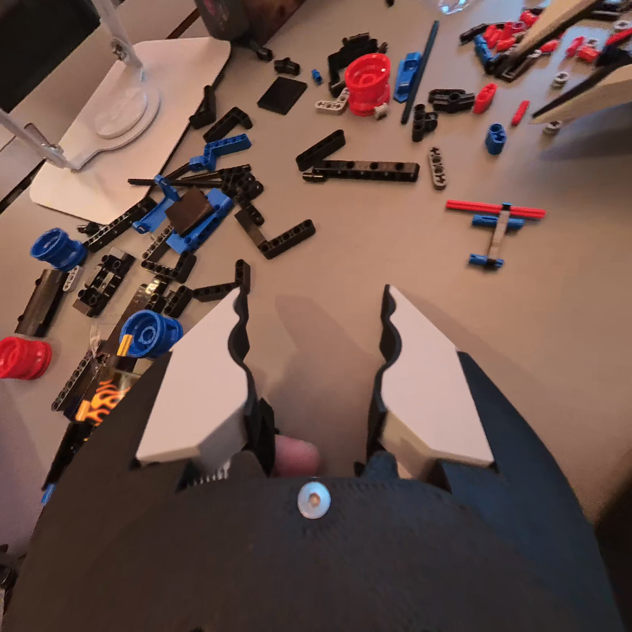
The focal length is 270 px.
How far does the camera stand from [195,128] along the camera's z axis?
0.797 feet

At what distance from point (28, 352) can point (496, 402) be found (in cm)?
28.5

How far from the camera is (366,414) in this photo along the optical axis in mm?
136

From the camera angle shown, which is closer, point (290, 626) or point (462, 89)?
point (290, 626)

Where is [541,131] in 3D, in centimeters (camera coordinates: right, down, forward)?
(13.3, -10.8, 15.6)

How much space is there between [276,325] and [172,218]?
12.1 centimetres

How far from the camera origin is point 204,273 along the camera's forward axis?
0.627ft

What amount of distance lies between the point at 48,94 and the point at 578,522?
59.0 centimetres

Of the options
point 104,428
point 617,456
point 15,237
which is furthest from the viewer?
point 15,237

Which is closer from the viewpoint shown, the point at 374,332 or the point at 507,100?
the point at 374,332

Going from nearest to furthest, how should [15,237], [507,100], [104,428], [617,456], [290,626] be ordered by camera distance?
[290,626], [104,428], [617,456], [507,100], [15,237]

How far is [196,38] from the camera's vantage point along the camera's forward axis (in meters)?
0.28

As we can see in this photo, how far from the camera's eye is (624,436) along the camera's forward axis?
108 millimetres

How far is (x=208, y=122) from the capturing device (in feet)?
0.78

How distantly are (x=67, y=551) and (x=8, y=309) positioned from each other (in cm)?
30.3

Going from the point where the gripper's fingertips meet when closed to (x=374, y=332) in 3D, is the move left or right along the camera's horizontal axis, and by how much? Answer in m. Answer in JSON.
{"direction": "right", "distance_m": 0.032}

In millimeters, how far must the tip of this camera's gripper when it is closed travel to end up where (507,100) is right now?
171

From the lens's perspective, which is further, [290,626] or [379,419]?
[379,419]

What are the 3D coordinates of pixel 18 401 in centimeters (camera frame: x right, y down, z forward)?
(-22.5, 6.5, 20.1)

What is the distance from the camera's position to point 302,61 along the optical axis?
23.1cm

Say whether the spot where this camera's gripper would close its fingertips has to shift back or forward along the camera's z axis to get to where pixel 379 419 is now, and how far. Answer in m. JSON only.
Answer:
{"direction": "back", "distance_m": 0.081}

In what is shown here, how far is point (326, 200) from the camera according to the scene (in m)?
0.18

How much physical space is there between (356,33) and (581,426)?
31.5 centimetres

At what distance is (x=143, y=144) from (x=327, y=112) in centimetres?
17.8

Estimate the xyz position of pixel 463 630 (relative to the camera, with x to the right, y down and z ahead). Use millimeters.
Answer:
(20, 43, 36)

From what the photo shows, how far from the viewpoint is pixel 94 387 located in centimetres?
11.8

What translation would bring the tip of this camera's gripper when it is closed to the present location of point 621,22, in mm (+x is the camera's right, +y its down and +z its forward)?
(182, -159, 6)
